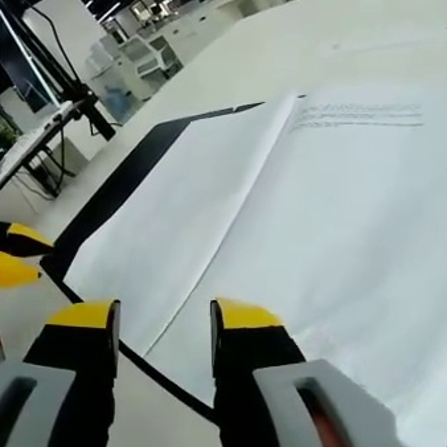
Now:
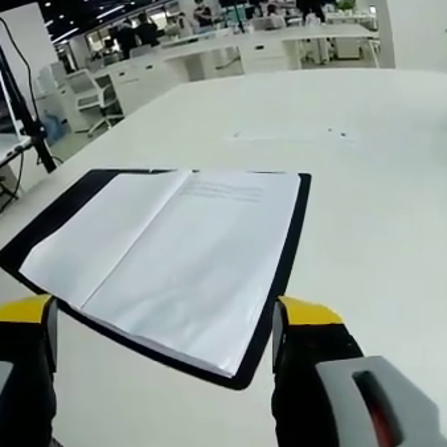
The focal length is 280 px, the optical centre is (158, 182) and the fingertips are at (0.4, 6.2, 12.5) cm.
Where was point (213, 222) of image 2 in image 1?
[360, 160]
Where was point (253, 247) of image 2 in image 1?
[444, 189]
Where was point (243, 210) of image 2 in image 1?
[404, 137]
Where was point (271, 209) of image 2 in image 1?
[444, 132]
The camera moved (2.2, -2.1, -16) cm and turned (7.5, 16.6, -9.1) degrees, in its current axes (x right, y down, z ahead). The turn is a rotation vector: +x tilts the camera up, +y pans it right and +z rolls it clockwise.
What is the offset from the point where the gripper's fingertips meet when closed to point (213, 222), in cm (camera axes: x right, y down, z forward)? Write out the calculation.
Match in image 1: (360, 160)
Lens distortion: too large to triangulate
Estimated depth ≈ 35.4 cm
Right of the camera ≈ 7.1 cm
Down from the camera ≈ 5.2 cm
Offset = (right, down, depth) − fingertips = (7.1, 5.2, 35.4) − (0.4, 6.2, 12.5) = (6.7, -1.0, 22.9) cm
Between the fingers? no
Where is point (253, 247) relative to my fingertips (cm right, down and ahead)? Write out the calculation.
Match in image 1: (444, 189)
Lens distortion: too large to triangulate
Estimated depth ≈ 29.5 cm
Right of the camera ≈ 10.6 cm
Down from the camera ≈ 7.4 cm
Offset = (right, down, depth) − fingertips = (10.6, 7.4, 29.5) − (0.4, 6.2, 12.5) = (10.2, 1.2, 17.0) cm
Between the fingers? no
